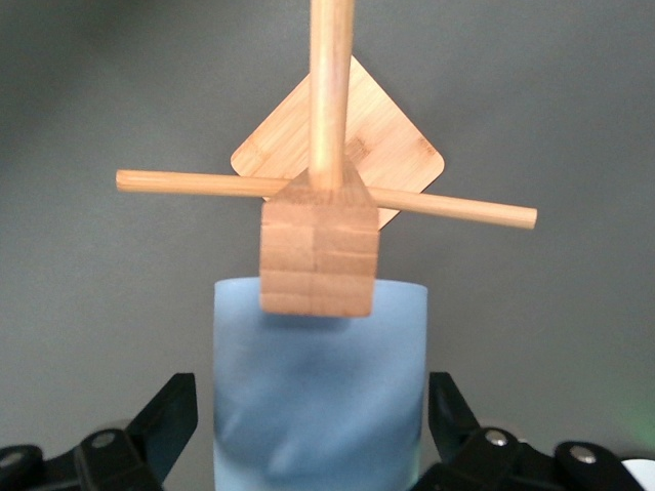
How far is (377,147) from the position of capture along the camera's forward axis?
16.14 inches

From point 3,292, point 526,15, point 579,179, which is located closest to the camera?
point 526,15

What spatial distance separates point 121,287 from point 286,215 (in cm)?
44.5

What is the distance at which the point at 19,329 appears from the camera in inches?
18.78

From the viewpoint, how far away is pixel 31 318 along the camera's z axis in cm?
47.3

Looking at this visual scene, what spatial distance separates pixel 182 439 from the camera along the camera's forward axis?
140 millimetres

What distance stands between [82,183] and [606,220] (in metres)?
0.571

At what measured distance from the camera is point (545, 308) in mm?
450

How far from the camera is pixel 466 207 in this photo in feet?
0.583

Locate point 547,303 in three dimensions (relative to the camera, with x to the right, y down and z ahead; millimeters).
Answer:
(252, 67, 448)

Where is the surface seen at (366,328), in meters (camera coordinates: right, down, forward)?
(0.012, 0.026, 0.124)

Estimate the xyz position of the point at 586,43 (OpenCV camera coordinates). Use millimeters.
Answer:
(253, -197, 382)

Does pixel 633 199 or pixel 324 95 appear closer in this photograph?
pixel 324 95

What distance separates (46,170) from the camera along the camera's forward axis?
0.430 meters

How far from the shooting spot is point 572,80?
391 millimetres

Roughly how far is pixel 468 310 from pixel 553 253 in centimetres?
11.1

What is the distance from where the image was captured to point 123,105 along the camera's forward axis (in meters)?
0.410

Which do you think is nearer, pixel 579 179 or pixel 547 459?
pixel 547 459

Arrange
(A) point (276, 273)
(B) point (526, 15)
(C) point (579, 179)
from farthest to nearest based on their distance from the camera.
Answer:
(C) point (579, 179) > (B) point (526, 15) > (A) point (276, 273)

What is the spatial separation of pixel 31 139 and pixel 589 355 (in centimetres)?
67.4

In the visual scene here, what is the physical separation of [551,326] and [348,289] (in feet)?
1.501

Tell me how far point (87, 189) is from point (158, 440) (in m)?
0.397

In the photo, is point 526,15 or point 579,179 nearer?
point 526,15
